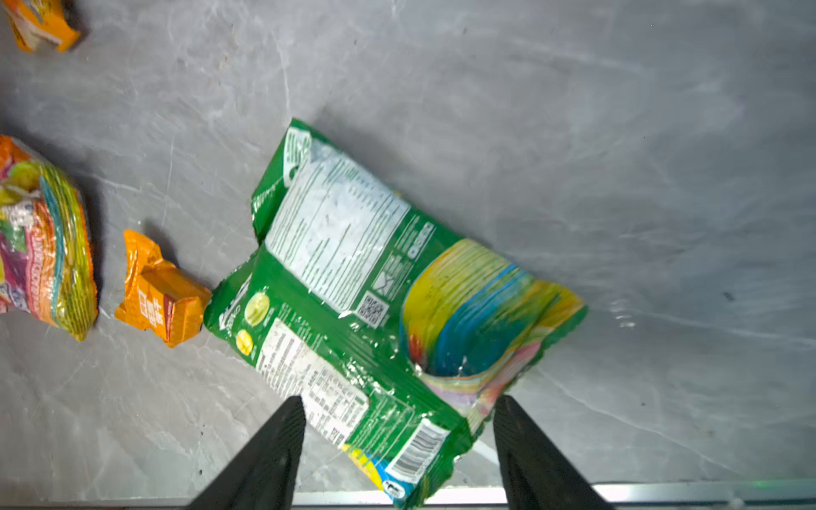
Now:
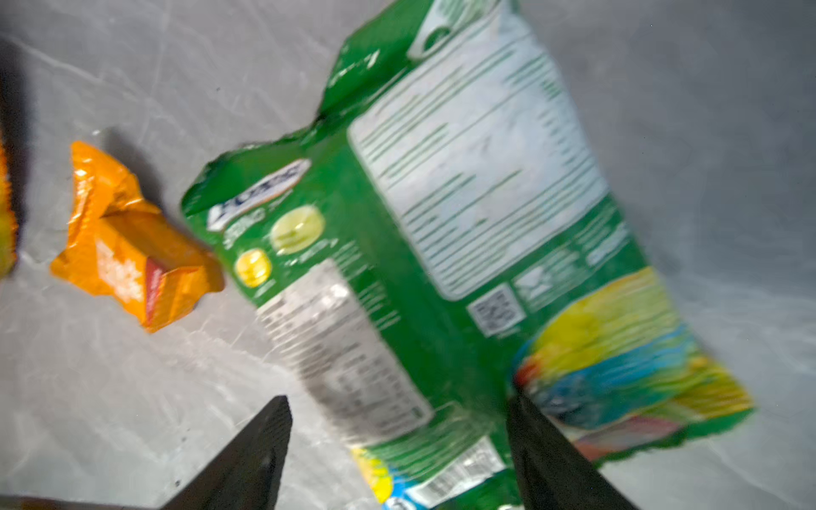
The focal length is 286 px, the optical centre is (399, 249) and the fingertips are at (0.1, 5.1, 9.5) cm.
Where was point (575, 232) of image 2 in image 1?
[393, 243]
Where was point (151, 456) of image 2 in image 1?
[182, 451]
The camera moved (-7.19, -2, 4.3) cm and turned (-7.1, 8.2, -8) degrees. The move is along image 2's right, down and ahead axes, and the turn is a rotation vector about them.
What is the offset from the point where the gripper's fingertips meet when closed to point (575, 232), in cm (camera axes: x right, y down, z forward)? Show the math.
Match in image 1: (393, 243)
Lens distortion: small
With the camera's turn undone = (393, 243) rotated by (7.1, -8.2, 8) degrees = (355, 203)
Shift in x = 355 - 575 = -220 px
Pixels from centre = 355 - 399 = -44 px
Depth = (focal length * move right - pixels from centre * move ahead) / shift = (286 * (-7.19) - (-44) * 4.3) / (-220) = (-2056.34 - (-189.2)) / (-220) = -1867.14 / (-220) = 8.5 cm
Right of the camera = (x - centre x) * depth / focal length = (575 - 399) * 8.5 / 286 = 5.2 cm
Down from the camera = (y - centre y) * depth / focal length = (232 - 249) * 8.5 / 286 = -0.5 cm
Offset = (right, down, depth) - fingertips = (5.2, -0.5, 8.5) - (0.1, 5.1, 9.5) = (5.1, -5.6, -1.0) cm
Is that point where the fingertips would close? no
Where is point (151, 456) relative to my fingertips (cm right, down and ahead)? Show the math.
Match in image 1: (182, 451)
Lens distortion: small
With the camera's turn undone = (182, 451) rotated by (7.1, -8.2, 8) degrees = (103, 389)
Shift in y = 389 - 456 = -67 px
Pixels from centre = 389 - 249 = 140 px
Depth = (focal length * move down - pixels from centre * move ahead) / shift = (286 * (-2) - 140 * 4.3) / (-67) = (-572 - 602) / (-67) = -1174 / (-67) = 17.5 cm
Right of the camera ~ -15.2 cm
Down from the camera ~ 11.9 cm
Offset = (right, down, depth) - fingertips = (-15.2, 11.9, 17.5) - (0.1, 5.1, 9.5) = (-15.3, 6.8, 8.0) cm
Is that point where the fingertips would close? no
